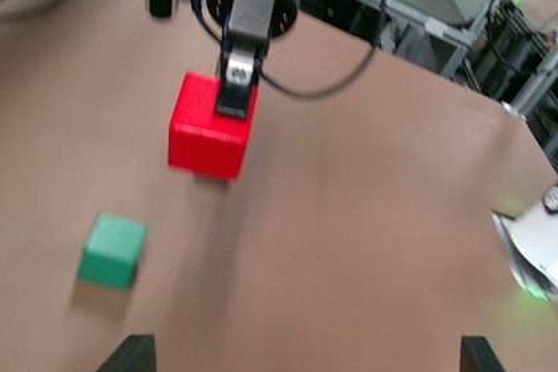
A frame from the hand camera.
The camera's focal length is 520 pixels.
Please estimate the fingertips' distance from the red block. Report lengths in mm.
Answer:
257 mm
